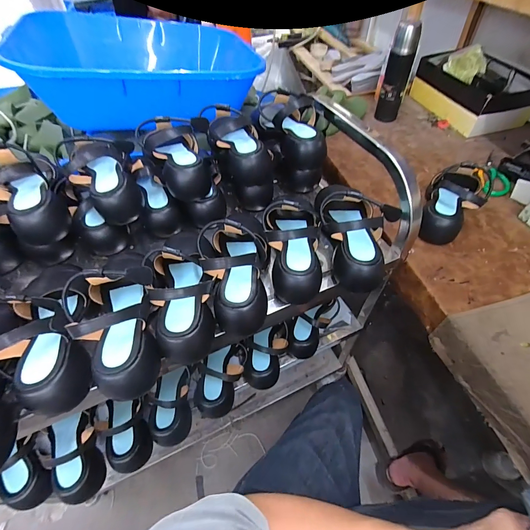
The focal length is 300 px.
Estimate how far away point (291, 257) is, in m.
0.461
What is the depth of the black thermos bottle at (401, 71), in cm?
85.7
